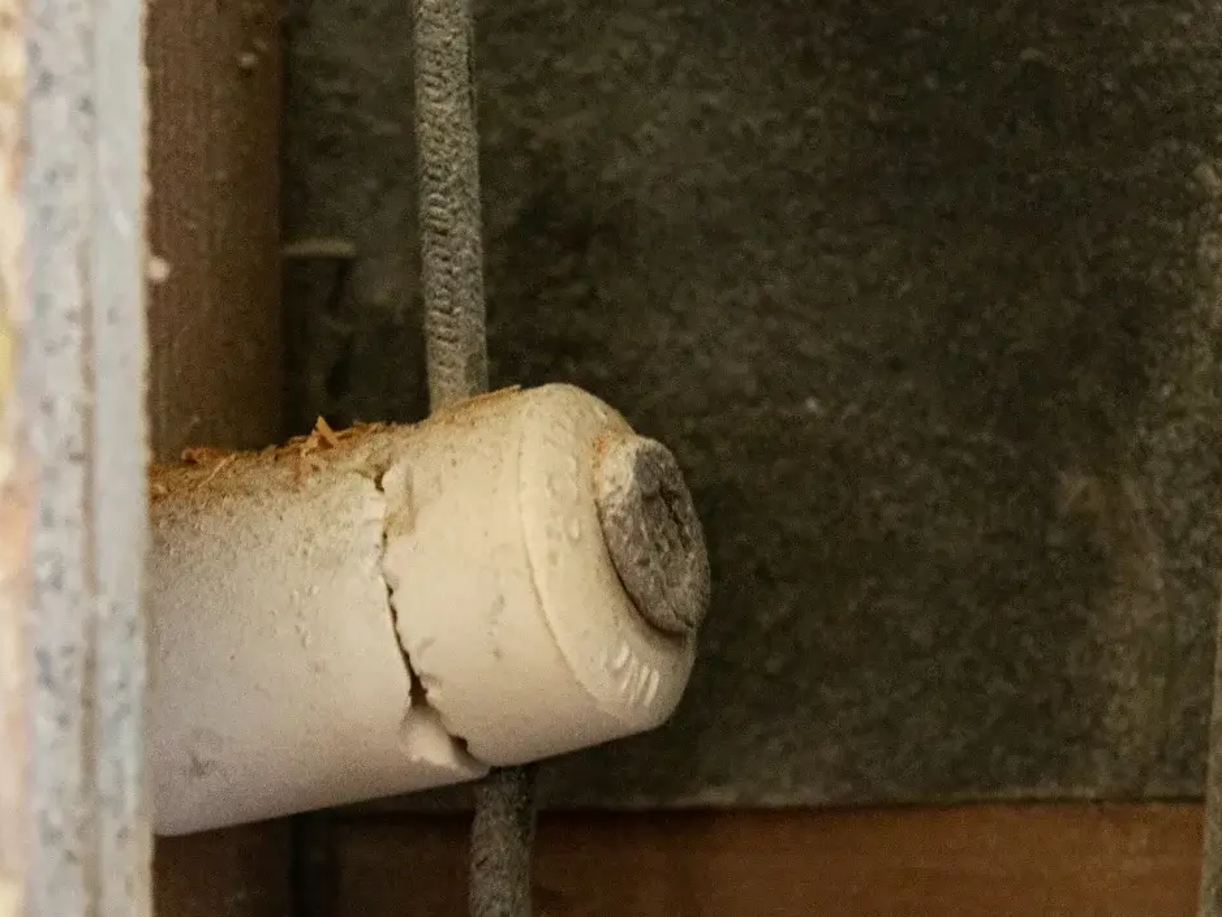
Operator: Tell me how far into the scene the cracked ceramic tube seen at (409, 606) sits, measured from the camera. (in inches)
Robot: 6.7 in
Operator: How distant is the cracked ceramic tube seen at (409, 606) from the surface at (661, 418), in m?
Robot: 0.057 m
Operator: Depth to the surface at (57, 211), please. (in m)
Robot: 0.135 m
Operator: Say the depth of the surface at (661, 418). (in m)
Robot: 0.221 m
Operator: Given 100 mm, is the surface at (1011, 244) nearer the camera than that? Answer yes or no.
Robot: no
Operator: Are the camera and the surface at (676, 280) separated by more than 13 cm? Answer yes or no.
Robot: yes
